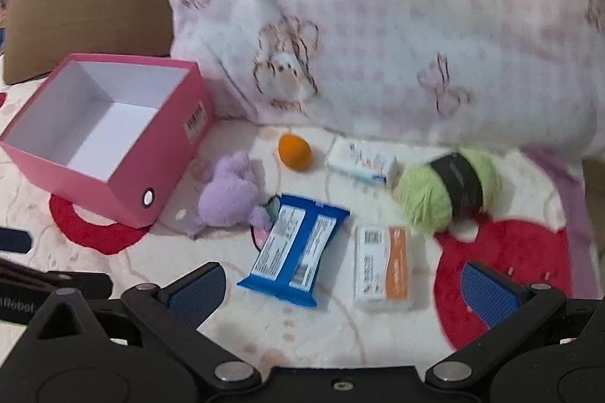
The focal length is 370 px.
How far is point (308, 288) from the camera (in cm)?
35.1
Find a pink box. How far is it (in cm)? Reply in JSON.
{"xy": [111, 132], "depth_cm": 51.8}
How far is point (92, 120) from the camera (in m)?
0.539
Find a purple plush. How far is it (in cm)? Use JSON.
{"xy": [229, 197], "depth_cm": 41.2}
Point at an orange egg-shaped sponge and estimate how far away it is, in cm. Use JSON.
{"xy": [293, 149], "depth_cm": 45.7}
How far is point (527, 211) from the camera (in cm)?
41.9
